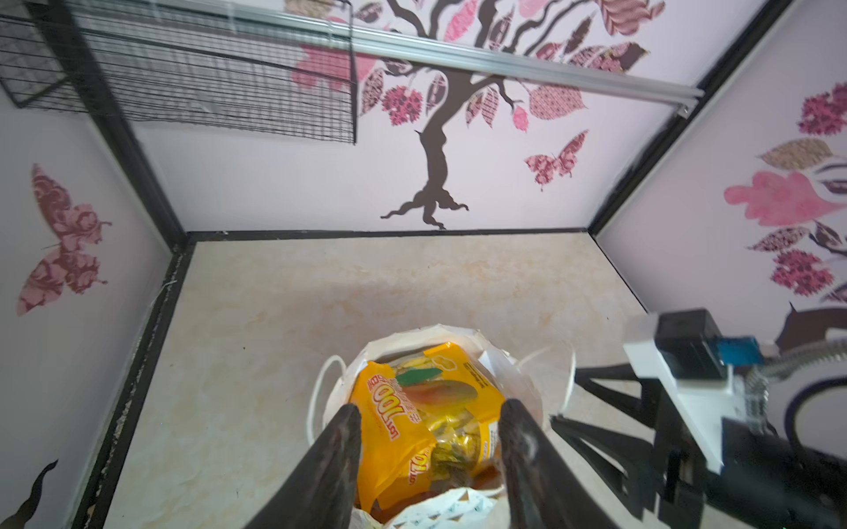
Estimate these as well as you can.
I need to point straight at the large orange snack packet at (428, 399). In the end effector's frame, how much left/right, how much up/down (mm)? Right by 2 mm; down by 190 mm.
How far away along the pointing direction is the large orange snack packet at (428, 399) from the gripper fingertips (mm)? About 158 mm.
